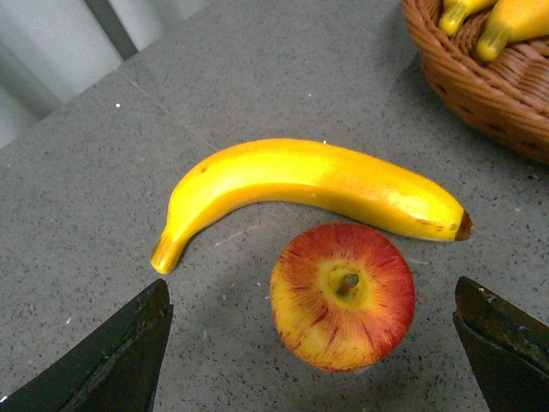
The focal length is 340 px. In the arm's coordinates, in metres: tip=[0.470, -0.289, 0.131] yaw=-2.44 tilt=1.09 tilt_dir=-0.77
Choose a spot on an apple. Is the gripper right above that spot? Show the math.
Apple: pixel (344, 292)
Going straight down, the gripper lands at: (313, 321)
Gap right in the picture ≈ 0.013 m
Gap up in the picture ≈ 0.014 m
Picture right, in the arm's axes = (cos(yaw), sin(yaw)) = (cos(-2.44), sin(-2.44)) = (-0.764, -0.645)
Picture up, in the arm's axes = (-sin(yaw), cos(yaw)) = (0.645, -0.764)
Move = gap right * picture right + gap up * picture up = 0.013 * (-0.764, -0.645) + 0.014 * (0.645, -0.764) = (-0.001, -0.019) m
Goal = tip + move = (0.470, -0.289) + (-0.001, -0.019) = (0.469, -0.308) m
Length of the move = sqrt((-0.001)^2 + (-0.019)^2) = 0.019 m
Lined up (within 0.02 m)? 0.019 < 0.02, so yes
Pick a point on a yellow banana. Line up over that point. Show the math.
Yellow banana: pixel (450, 26)
Going straight down, the gripper lands at: (313, 321)
Gap right in the picture ≈ 0.106 m
Gap up in the picture ≈ 0.208 m
Picture right, in the arm's axes = (cos(yaw), sin(yaw)) = (cos(-2.44), sin(-2.44)) = (-0.764, -0.645)
Picture up, in the arm's axes = (-sin(yaw), cos(yaw)) = (0.645, -0.764)
Move = gap right * picture right + gap up * picture up = 0.106 * (-0.764, -0.645) + 0.208 * (0.645, -0.764) = (0.053, -0.227) m
Goal = tip + move = (0.470, -0.289) + (0.053, -0.227) = (0.523, -0.516) m
Length of the move = sqrt(0.053^2 + (-0.227)^2) = 0.233 m
Lined up before the move (within 0.02 m)? 0.233 >= 0.02, so no
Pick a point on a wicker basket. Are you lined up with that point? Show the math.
Wicker basket: pixel (500, 96)
Going straight down, the gripper lands at: (313, 321)
Gap right in the picture ≈ 0.105 m
Gap up in the picture ≈ 0.115 m
Picture right, in the arm's axes = (cos(yaw), sin(yaw)) = (cos(-2.44), sin(-2.44)) = (-0.764, -0.645)
Picture up, in the arm's axes = (-sin(yaw), cos(yaw)) = (0.645, -0.764)
Move = gap right * picture right + gap up * picture up = 0.105 * (-0.764, -0.645) + 0.115 * (0.645, -0.764) = (-0.006, -0.156) m
Goal = tip + move = (0.470, -0.289) + (-0.006, -0.156) = (0.464, -0.445) m
Length of the move = sqrt((-0.006)^2 + (-0.156)^2) = 0.156 m
Lined up (within 0.02 m)? 0.156 >= 0.02, so no
